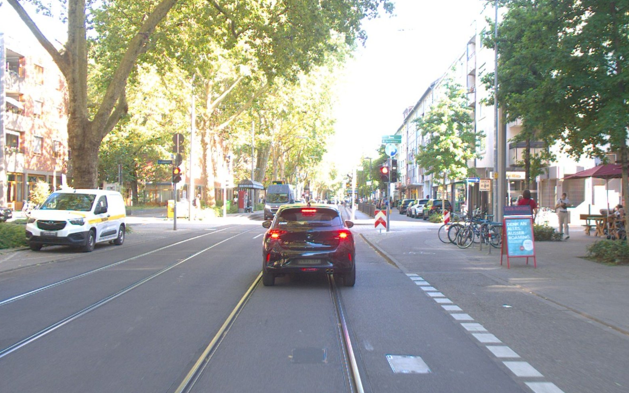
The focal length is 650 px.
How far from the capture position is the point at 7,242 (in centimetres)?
1941

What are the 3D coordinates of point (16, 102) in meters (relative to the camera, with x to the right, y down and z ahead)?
(-24.09, -7.23, 53.20)

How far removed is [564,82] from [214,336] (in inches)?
450

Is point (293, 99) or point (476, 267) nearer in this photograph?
point (476, 267)

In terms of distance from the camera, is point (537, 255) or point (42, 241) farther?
point (42, 241)

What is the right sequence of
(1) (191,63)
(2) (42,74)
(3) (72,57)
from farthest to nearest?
1. (2) (42,74)
2. (1) (191,63)
3. (3) (72,57)

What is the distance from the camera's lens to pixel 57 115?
203 ft

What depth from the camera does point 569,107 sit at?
1677cm

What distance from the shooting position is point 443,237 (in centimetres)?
2549

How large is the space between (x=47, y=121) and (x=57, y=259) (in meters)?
46.5

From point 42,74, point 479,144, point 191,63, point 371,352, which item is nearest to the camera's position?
point 371,352

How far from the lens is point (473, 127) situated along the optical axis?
177 feet

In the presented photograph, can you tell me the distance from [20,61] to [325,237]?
5215 cm

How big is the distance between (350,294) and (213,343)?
397cm

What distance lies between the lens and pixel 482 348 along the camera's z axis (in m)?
6.82

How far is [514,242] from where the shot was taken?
15.0 m

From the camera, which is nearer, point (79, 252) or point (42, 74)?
point (79, 252)

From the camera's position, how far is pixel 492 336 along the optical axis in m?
7.50

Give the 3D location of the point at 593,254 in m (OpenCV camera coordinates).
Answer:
(7.31, 1.44, 16.71)

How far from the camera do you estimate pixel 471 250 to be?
18930 mm

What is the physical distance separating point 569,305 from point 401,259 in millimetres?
6833

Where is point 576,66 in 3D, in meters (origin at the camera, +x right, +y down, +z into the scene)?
(6.64, -3.14, 16.24)

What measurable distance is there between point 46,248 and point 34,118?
133ft
